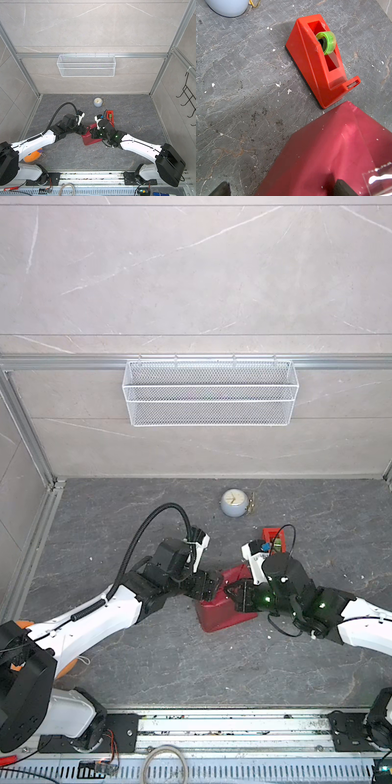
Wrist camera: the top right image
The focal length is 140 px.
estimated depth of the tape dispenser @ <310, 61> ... 24.7 cm
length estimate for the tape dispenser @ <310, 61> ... 14.9 cm
